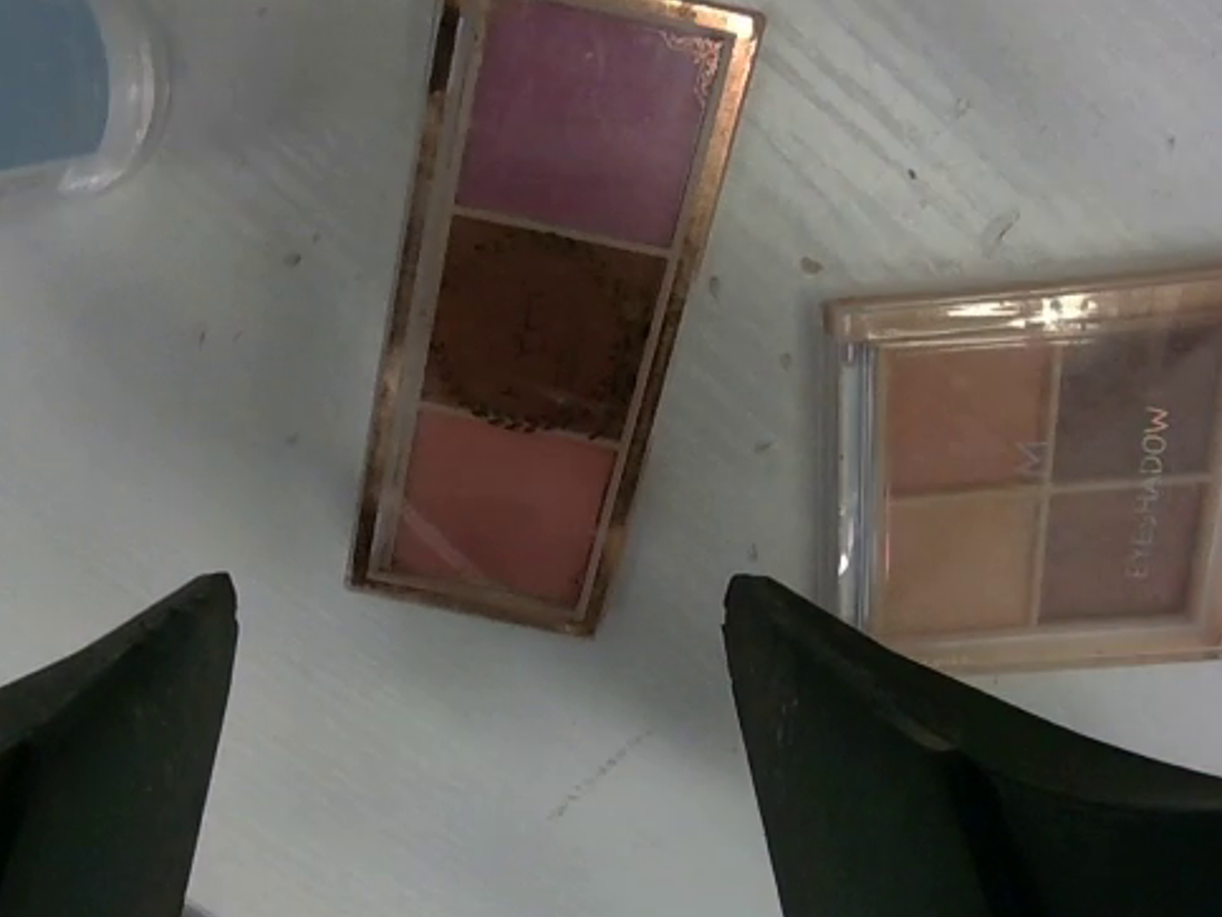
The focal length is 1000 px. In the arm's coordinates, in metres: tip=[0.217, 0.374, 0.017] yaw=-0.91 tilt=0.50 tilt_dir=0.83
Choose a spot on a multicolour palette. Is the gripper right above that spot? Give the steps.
Multicolour palette: pixel (584, 107)
Where the gripper would land: (487, 530)
Error right in the picture ≈ 0.015 m
Error up in the picture ≈ 0.070 m
Picture right, in the arm's axes = (cos(yaw), sin(yaw)) = (cos(-0.91), sin(-0.91)) = (0.614, -0.790)
Picture up, in the arm's axes = (-sin(yaw), cos(yaw)) = (0.790, 0.614)
Move = error right × picture right + error up × picture up = 0.015 × (0.614, -0.790) + 0.070 × (0.790, 0.614) = (0.065, 0.031) m
Goal = tip + move = (0.217, 0.374) + (0.065, 0.031) = (0.282, 0.405) m
Length of the move = √(0.065² + 0.031²) = 0.072 m
Lined up (within 0.02 m)? 0.072 ≥ 0.02, so no
